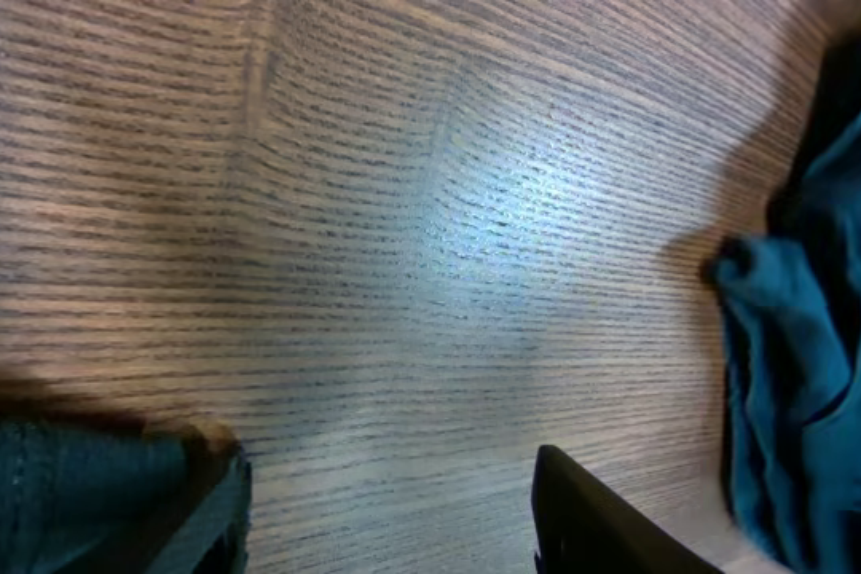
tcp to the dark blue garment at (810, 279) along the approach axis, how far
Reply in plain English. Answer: Looking down the gripper's axis, the fingertips are behind the dark blue garment at (810, 279) by 0.088 metres.
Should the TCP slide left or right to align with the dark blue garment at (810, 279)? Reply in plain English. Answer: For alignment with the dark blue garment at (810, 279), the direction of travel is right.
